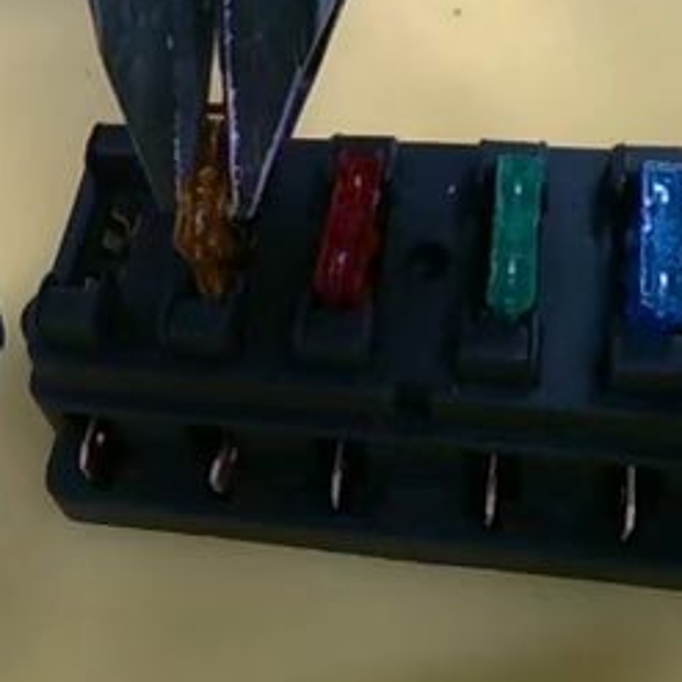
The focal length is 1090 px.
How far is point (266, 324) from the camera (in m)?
0.123
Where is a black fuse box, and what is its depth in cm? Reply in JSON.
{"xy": [567, 440], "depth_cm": 11.7}
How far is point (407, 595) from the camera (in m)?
0.134
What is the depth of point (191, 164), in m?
0.115
